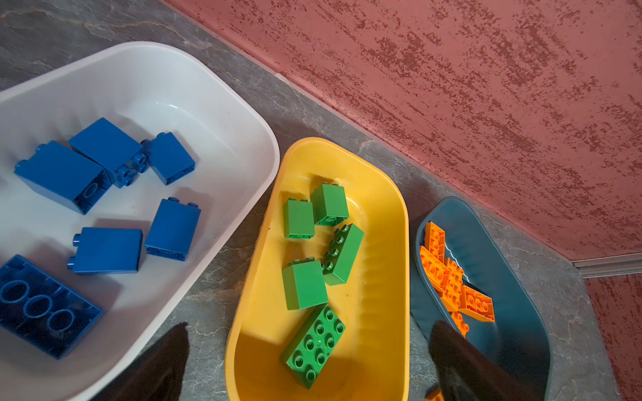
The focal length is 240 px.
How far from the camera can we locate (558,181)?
46.5cm

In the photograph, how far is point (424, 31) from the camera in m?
0.306

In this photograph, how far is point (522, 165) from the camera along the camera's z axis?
17.79 inches

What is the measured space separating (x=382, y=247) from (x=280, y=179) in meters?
0.158

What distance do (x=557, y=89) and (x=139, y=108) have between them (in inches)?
19.87

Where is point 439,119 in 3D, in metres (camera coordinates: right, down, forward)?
(0.192, -0.124, 0.405)

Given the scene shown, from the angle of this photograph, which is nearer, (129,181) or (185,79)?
(129,181)

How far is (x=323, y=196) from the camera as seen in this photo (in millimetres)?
286

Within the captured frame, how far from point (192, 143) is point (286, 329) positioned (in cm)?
20.7

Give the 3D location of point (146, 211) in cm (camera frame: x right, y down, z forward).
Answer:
(-16.1, 1.0, 21.8)

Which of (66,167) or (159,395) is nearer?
(159,395)

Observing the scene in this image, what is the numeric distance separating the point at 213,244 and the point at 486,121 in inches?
16.71

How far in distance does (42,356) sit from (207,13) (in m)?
0.393

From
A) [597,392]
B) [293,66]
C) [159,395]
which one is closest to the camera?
[159,395]

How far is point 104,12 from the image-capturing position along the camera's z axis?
26.2 centimetres

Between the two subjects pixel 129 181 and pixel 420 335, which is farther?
pixel 420 335

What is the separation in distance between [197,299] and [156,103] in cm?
19.2

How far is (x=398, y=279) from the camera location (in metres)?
0.269

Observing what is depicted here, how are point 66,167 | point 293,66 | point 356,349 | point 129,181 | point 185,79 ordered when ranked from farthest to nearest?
point 293,66 > point 356,349 > point 185,79 > point 129,181 > point 66,167

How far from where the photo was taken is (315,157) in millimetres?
287

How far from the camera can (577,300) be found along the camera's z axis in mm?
586

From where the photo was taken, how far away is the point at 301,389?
233 millimetres

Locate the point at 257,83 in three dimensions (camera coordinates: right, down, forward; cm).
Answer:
(-9.0, -15.5, 33.9)
